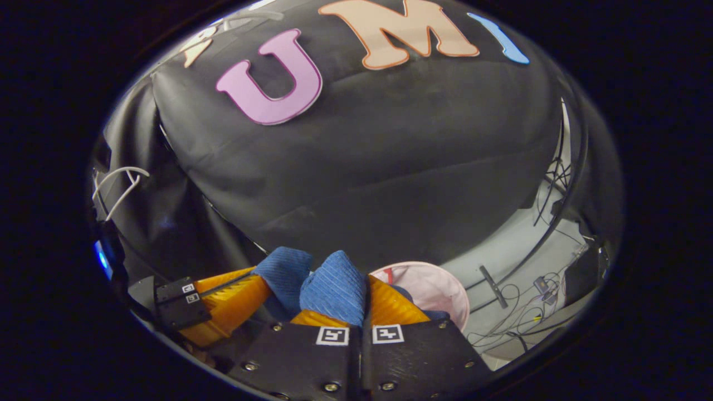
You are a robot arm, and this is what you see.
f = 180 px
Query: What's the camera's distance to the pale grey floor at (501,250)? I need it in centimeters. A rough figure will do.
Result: 72
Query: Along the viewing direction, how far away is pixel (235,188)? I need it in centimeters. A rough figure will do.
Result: 47
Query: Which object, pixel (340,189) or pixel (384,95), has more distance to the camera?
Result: pixel (340,189)
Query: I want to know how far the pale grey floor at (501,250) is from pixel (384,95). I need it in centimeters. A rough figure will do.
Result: 101
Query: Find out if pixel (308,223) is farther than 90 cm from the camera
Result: No
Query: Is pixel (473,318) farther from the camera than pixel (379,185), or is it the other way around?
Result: pixel (473,318)
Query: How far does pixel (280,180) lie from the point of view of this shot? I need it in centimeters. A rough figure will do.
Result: 49
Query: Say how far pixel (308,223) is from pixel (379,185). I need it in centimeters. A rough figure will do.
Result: 27
